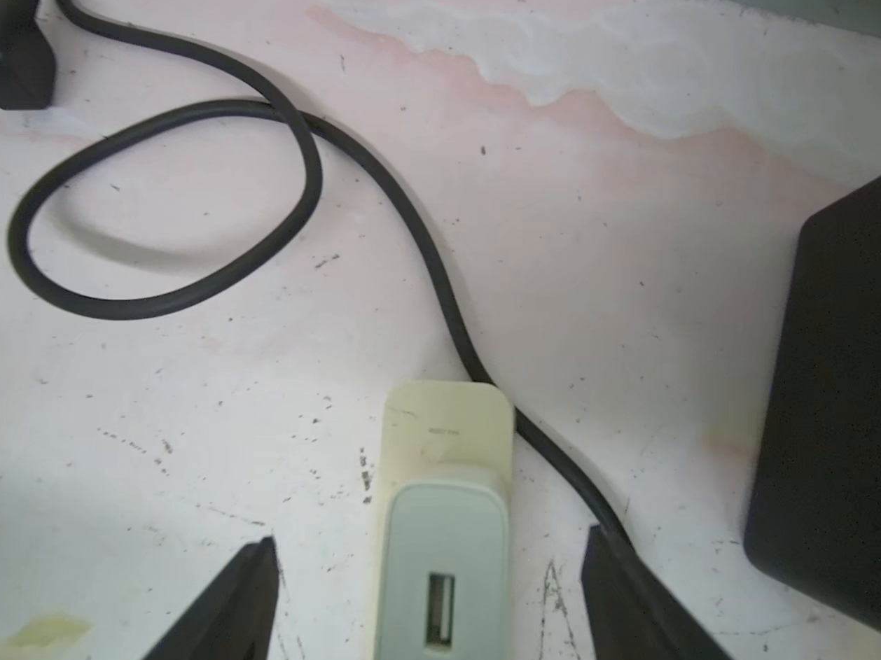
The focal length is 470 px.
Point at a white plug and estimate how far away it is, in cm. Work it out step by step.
Pixel: (446, 598)
Opposite edges: (381, 552), (508, 558)
Apparent size = √((508 - 381)² + (558 - 552)²) = 127 px
Actual size ≈ 2.6 cm
Depth = focal length · actual size / apparent size = 470 · 2.6 / 127 = 9.6 cm
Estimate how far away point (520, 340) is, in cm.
20.0
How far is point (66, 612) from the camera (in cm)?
17.6
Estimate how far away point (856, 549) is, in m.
0.13
